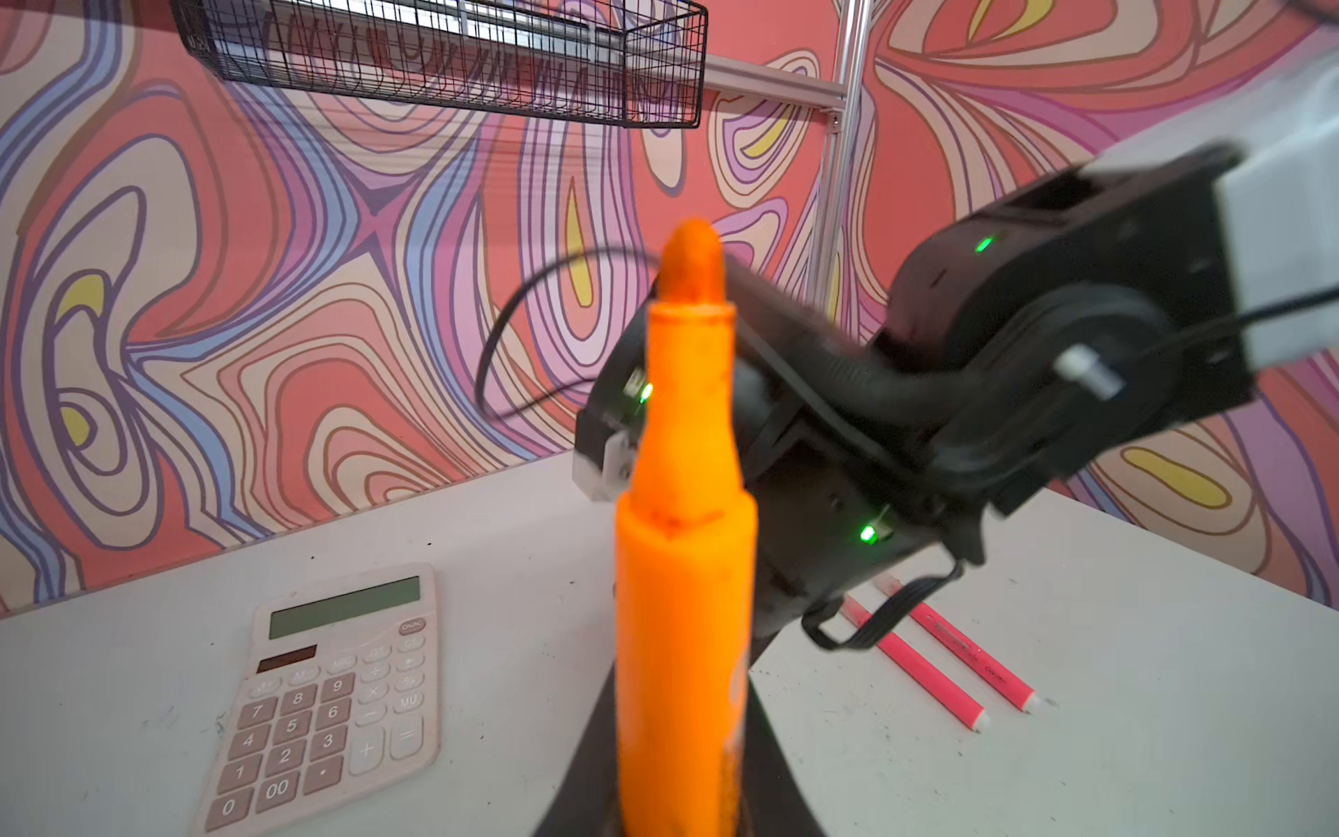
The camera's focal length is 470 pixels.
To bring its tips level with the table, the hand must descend 22.6 cm.
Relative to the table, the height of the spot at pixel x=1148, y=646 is 0.0 cm.
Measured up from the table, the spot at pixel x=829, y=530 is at 21.3 cm.
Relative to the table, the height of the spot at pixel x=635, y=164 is 33.7 cm.
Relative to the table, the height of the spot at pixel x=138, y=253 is 25.4 cm.
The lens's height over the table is 31.1 cm.
